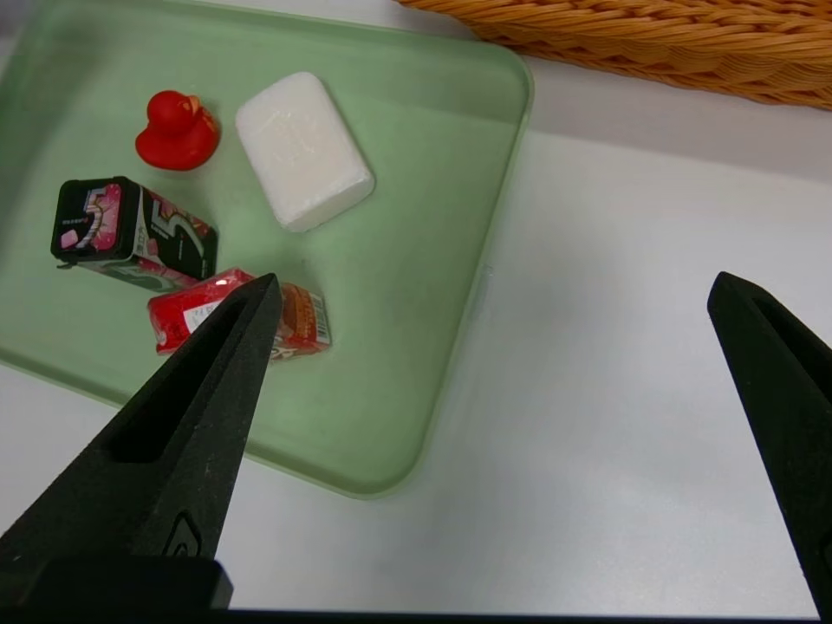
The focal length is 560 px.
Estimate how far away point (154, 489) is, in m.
0.066
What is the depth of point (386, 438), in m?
0.308
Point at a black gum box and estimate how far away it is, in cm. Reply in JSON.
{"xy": [133, 232], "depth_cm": 27.8}
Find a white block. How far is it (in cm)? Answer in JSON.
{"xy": [304, 149], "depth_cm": 32.2}
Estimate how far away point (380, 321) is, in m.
0.322
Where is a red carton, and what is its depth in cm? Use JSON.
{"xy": [302, 318], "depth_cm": 28.9}
